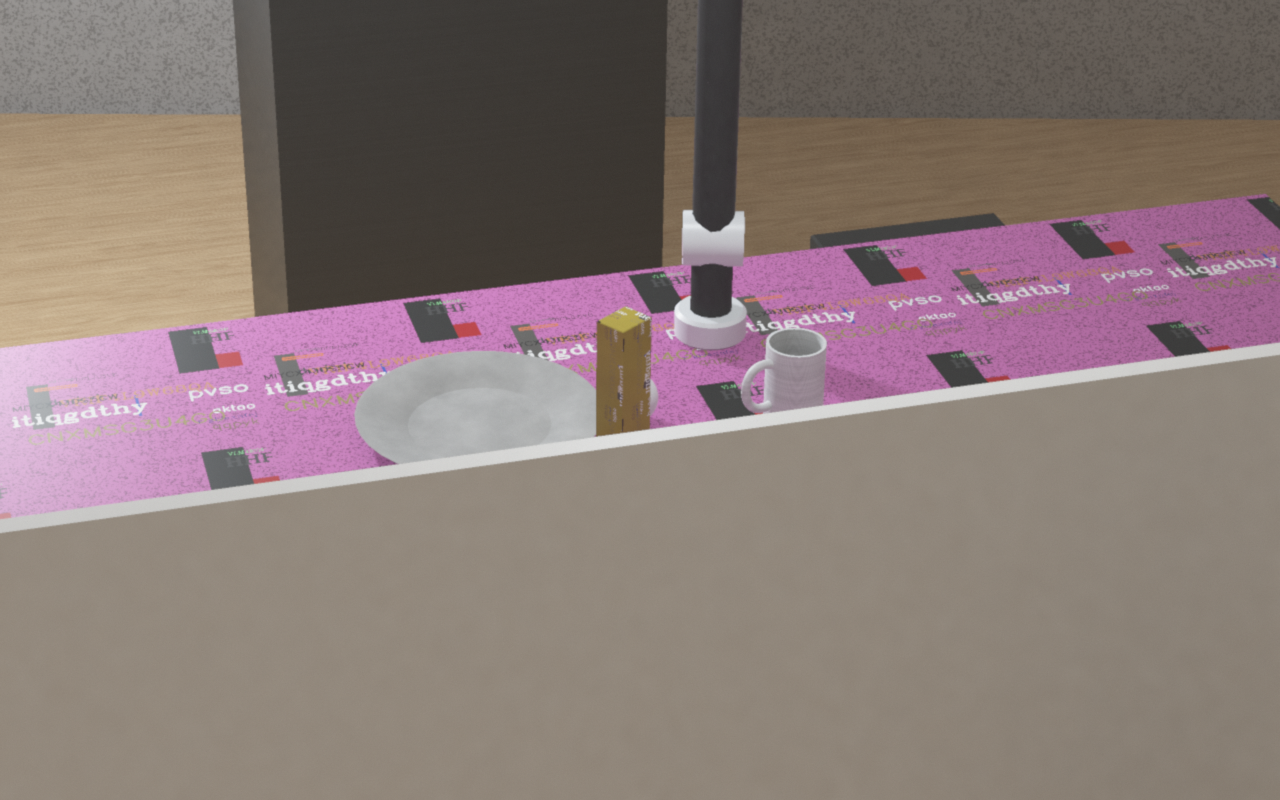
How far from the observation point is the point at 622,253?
4246mm

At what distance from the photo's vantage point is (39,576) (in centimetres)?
205.4

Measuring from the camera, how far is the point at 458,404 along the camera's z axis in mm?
2821

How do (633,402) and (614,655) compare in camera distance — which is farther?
(633,402)

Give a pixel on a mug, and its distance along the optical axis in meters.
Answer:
(789, 372), 2.756 meters

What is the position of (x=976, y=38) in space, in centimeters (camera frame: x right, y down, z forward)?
(73.3, -78.8, 561.4)

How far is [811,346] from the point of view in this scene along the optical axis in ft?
9.196

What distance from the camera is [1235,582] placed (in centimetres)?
242.3

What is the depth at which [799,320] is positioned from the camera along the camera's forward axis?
9.865 feet

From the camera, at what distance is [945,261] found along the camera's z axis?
3.142 meters

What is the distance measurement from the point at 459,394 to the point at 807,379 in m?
0.387

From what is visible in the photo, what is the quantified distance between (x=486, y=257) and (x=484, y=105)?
26.8 centimetres

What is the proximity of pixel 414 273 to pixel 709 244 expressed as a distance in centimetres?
134.8

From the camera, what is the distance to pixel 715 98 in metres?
2.800

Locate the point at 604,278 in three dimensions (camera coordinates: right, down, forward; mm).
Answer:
(-43, -146, 3091)

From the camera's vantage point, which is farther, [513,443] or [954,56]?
[954,56]

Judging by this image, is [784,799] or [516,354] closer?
[784,799]

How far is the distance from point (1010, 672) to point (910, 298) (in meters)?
0.758
